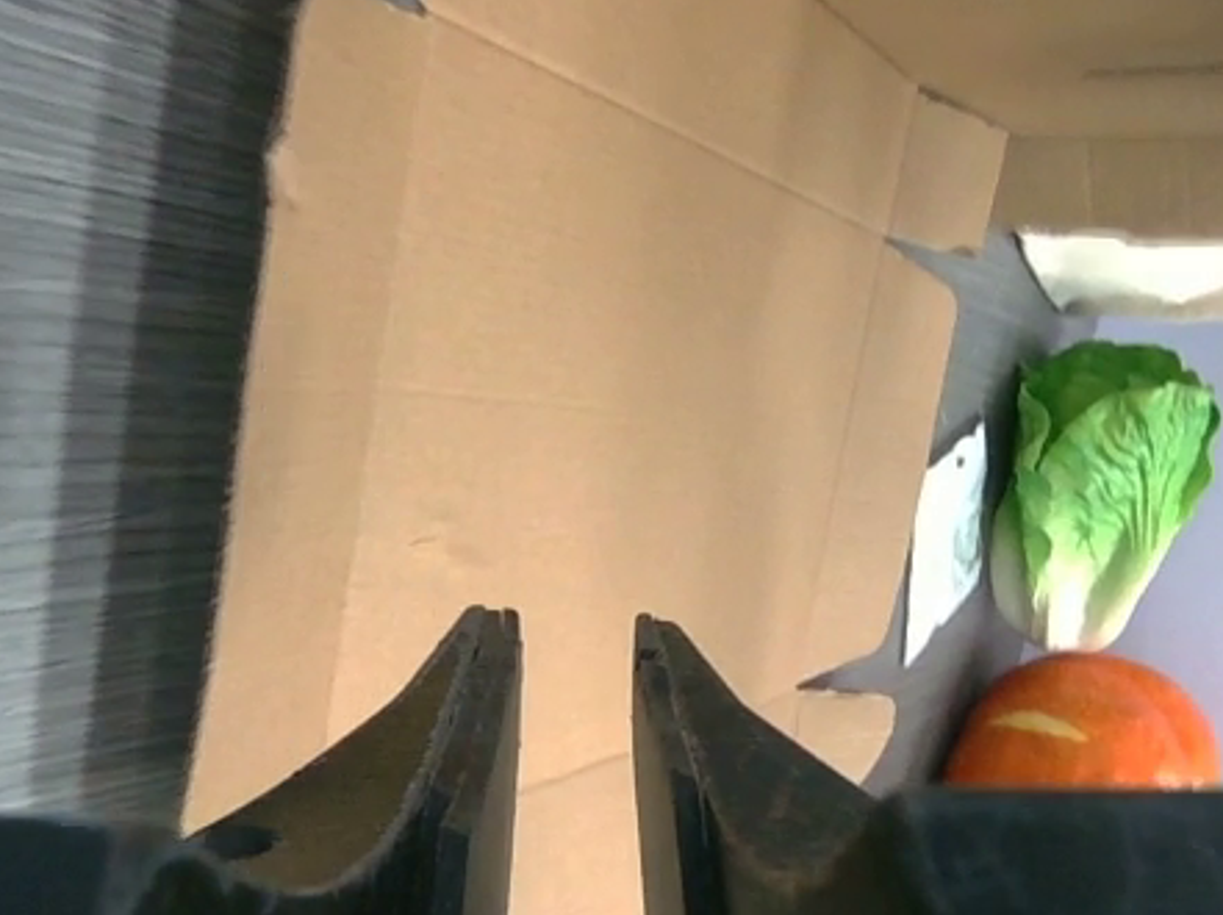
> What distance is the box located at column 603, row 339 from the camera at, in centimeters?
28.8 centimeters
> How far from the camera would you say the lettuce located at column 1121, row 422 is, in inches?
21.9 inches
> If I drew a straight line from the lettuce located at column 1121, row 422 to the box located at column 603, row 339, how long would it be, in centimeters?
37.9 centimeters
